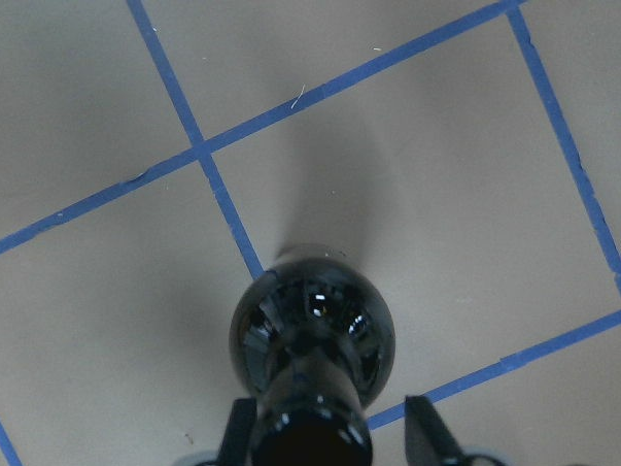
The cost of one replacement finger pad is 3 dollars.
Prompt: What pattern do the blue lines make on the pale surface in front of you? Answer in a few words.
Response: A grid of large squares

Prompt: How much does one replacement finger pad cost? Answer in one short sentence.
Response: One replacement finger pad costs 3 dollars.

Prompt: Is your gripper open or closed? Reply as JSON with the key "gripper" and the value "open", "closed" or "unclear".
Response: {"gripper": "unclear"}

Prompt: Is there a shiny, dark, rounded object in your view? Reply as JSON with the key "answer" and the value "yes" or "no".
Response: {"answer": "yes"}

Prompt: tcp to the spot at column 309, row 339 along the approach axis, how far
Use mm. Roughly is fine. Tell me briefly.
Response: Estimated 12 mm.

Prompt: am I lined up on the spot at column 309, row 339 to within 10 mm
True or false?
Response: False.

